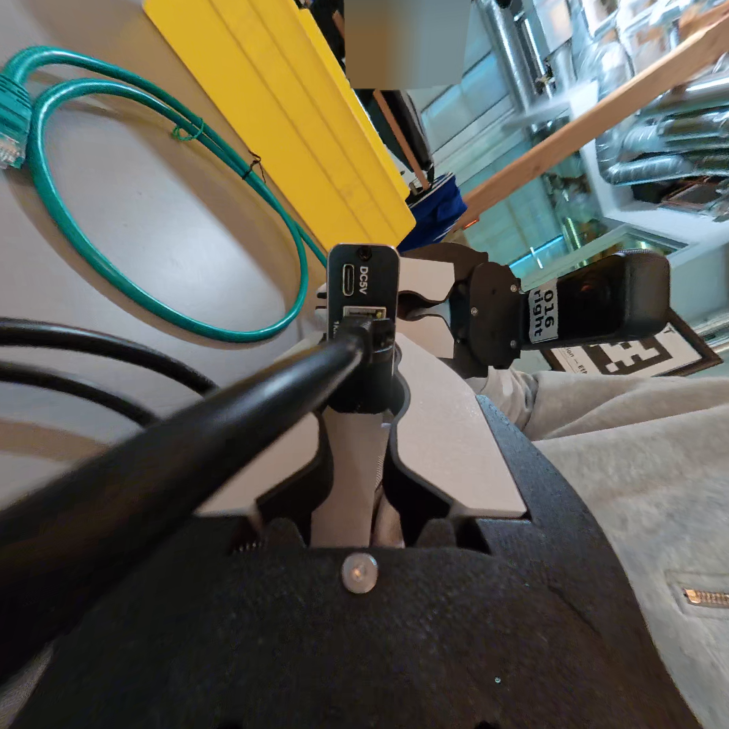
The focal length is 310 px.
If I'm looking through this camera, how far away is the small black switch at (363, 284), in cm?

10.4 centimeters

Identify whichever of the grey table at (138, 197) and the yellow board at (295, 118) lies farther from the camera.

the yellow board

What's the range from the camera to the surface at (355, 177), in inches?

11.8 inches

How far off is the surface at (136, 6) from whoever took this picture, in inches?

9.7 inches

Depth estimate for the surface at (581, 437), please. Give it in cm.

30.1 centimeters

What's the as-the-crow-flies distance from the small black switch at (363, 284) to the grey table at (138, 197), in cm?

14.8 centimeters

